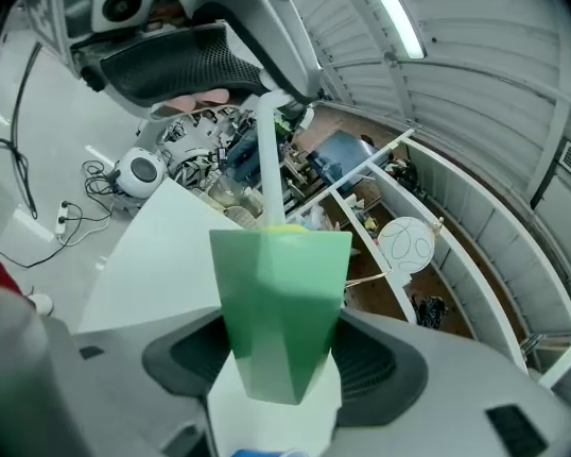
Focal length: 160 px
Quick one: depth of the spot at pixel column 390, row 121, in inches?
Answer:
That's 84.1 in.
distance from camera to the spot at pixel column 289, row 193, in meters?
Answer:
About 2.914 m.
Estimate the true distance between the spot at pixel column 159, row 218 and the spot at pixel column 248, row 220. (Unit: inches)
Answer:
Around 40.7 in.
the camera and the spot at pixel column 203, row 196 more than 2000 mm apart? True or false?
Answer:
False
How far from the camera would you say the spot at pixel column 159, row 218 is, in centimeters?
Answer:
23.1 cm from the camera.
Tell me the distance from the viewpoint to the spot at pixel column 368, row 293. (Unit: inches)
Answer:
Approximately 56.1 in.
